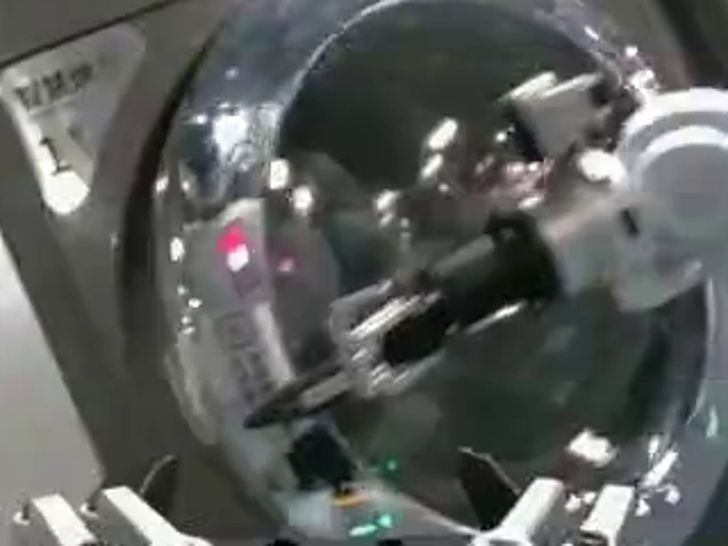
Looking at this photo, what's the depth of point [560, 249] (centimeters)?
Its depth is about 43.5cm.

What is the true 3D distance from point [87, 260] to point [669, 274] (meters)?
Best guess: 0.416m.

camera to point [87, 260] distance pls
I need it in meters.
Close to 0.578m.

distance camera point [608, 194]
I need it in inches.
17.6in or so.

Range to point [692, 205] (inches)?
Somewhere near 17.6in.

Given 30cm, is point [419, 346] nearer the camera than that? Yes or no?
No

